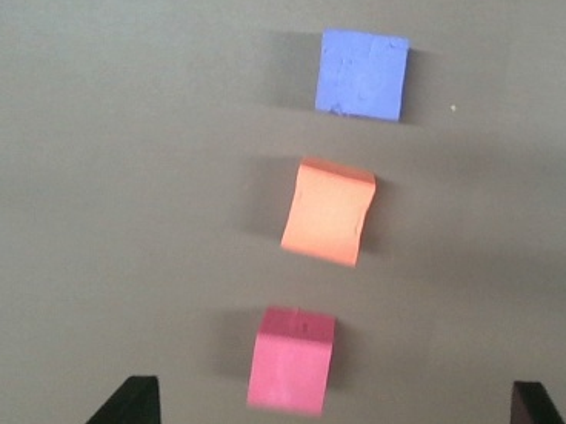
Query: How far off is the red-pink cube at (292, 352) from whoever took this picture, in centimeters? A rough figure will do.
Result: 47 centimeters
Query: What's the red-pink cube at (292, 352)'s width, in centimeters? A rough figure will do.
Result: 6 centimeters
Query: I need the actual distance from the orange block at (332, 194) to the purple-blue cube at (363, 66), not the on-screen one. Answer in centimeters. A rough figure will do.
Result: 10 centimeters
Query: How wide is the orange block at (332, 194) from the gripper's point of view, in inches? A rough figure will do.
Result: 2 inches
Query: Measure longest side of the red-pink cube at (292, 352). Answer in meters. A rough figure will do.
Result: 0.08 meters
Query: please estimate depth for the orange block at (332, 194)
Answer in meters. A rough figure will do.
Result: 0.45 meters
